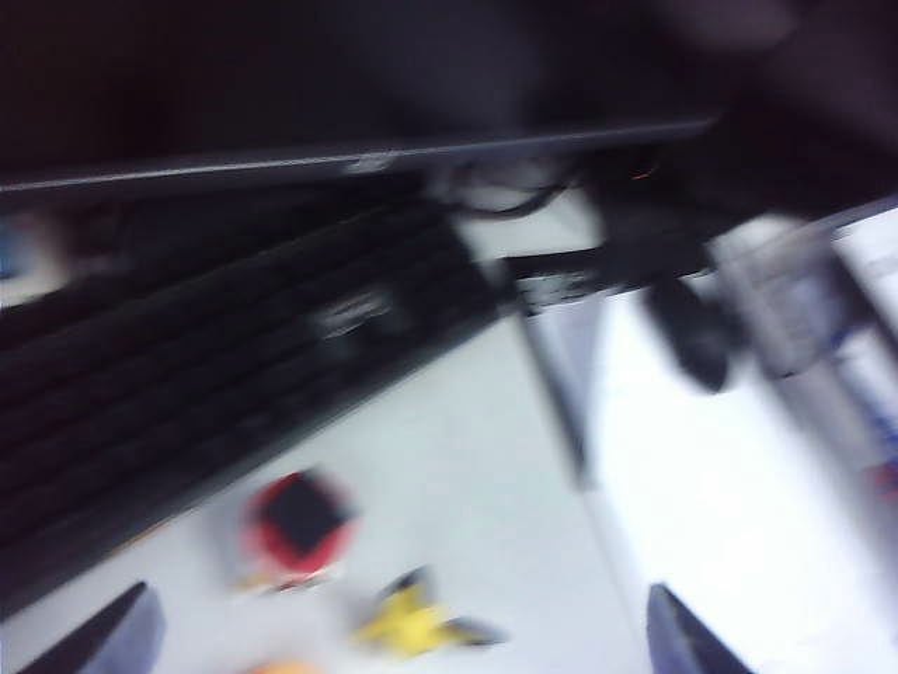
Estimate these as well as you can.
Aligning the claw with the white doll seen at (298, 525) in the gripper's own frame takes 73 millimeters left and 155 millimeters down.
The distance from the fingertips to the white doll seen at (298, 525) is 239 millimeters.
